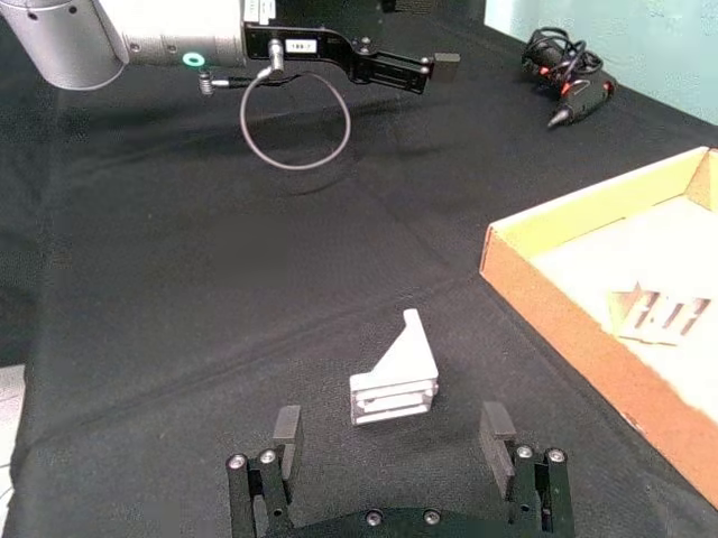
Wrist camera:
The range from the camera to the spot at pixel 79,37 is 28cm.
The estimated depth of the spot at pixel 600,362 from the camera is 22cm.
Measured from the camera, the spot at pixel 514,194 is 35cm away.
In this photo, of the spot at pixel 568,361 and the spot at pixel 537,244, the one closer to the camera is the spot at pixel 568,361.
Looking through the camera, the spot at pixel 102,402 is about 22cm away.
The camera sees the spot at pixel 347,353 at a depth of 24cm.
